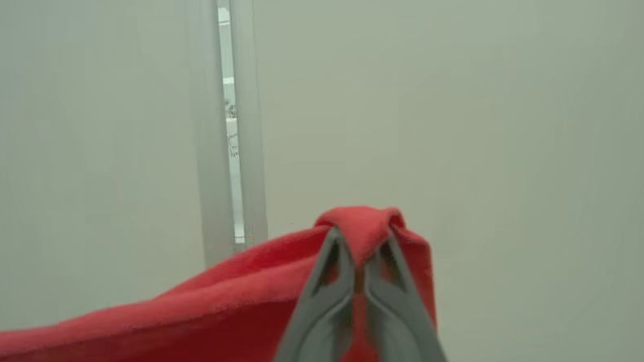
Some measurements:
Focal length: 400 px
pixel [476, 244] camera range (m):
0.487
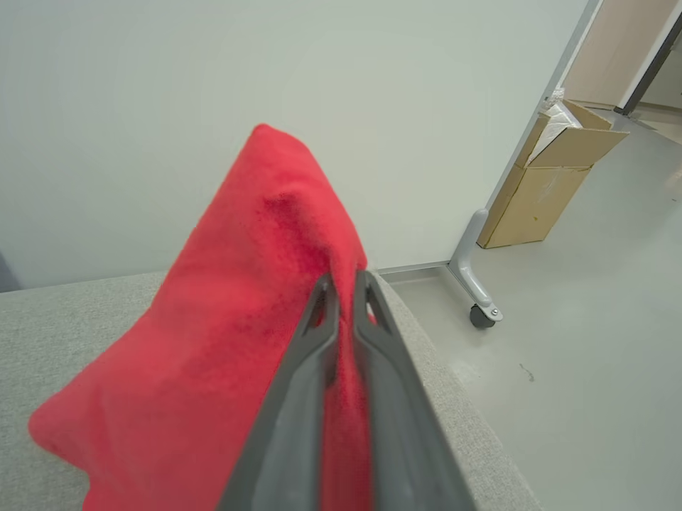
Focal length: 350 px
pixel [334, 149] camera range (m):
0.618
